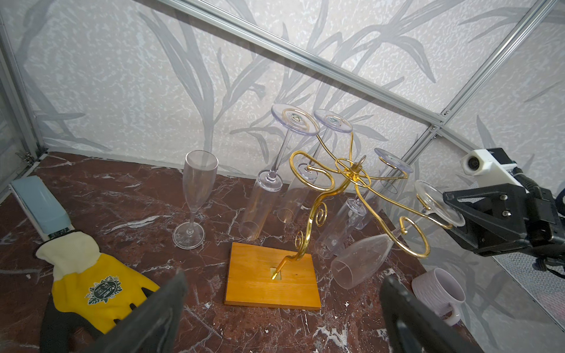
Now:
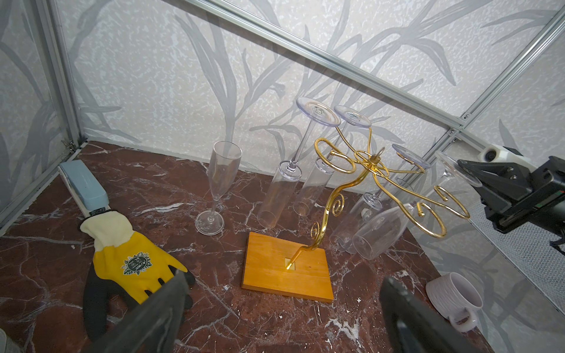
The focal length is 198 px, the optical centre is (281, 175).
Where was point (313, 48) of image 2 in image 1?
[292, 47]
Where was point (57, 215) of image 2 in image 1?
[9, 241]
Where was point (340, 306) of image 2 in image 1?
[328, 312]
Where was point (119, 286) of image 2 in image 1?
[83, 318]
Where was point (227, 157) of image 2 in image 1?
[201, 169]
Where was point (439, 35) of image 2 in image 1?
[418, 32]
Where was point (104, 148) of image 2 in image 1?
[68, 159]
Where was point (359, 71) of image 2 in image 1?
[340, 70]
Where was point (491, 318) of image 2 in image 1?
[473, 308]
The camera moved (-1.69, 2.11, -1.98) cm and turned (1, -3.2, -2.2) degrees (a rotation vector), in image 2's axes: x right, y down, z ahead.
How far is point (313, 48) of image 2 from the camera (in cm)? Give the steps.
In image 1: (292, 47)
Lens distortion: small, but non-square pixels can throw off triangulation
Depth: about 48.8 cm
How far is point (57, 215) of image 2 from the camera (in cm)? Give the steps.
In image 1: (9, 241)
Lens distortion: small
Without the rotation = (9, 241) rotated by (-1, 3.2, 2.2) degrees = (35, 230)
Parallax in x = 35 - 57 = -22 px
Pixels from centre = 35 - 281 = -246 px
Depth = (focal length * move right - pixels from centre * move ahead) / parallax = (198 * (-1.69) - (-246) * (-1.98)) / (-22) = (-334.62 - 487.08) / (-22) = -821.7 / (-22) = 37.4 cm
